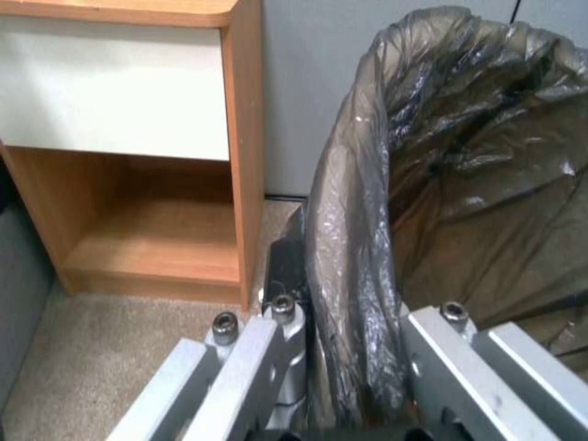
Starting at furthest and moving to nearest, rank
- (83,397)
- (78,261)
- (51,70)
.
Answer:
(78,261)
(83,397)
(51,70)

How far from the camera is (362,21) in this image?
61.7 cm

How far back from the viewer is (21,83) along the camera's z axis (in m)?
0.42

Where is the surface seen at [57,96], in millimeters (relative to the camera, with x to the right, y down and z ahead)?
(-336, -135, 424)

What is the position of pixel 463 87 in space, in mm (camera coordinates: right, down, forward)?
(94, -56, 166)

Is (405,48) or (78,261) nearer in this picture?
(405,48)

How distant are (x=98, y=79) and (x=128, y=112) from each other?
0.04 metres

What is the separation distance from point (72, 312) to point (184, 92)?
459 millimetres

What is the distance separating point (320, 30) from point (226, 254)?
1.340 feet

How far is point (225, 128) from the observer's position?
43.7 centimetres

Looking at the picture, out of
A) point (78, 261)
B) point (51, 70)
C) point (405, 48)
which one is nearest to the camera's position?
point (405, 48)

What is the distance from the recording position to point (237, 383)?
0.07 meters

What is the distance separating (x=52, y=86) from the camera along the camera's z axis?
16.40 inches

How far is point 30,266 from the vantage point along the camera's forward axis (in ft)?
1.91

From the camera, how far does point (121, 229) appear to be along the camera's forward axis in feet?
2.23

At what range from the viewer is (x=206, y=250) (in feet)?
2.15

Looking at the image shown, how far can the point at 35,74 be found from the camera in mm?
410

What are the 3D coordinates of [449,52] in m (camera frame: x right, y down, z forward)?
(0.081, -0.066, 0.156)

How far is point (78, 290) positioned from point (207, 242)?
0.936 ft

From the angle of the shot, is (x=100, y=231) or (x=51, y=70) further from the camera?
(x=100, y=231)

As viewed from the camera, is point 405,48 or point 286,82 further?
point 286,82

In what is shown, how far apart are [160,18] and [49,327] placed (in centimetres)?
53.2

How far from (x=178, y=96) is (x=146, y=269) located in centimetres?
31.9
